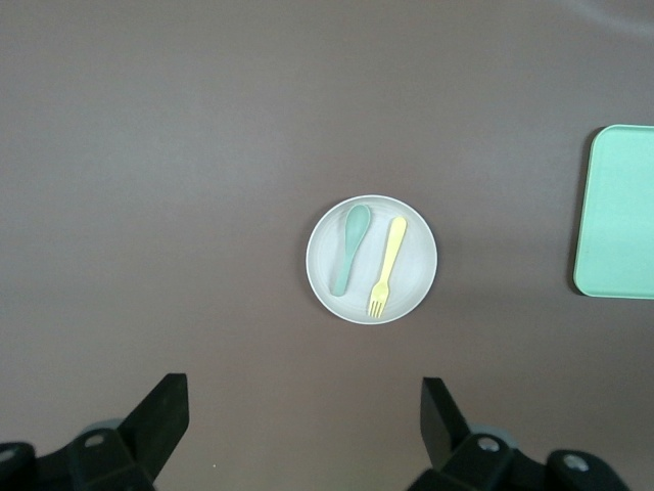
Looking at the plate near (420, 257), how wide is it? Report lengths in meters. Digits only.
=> 0.202
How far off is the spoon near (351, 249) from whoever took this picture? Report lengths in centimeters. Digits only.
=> 61.1
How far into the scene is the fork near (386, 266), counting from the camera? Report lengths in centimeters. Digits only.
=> 61.8
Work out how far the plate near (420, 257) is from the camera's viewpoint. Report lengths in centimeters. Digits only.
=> 62.1
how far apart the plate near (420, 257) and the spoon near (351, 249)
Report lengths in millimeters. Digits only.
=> 111
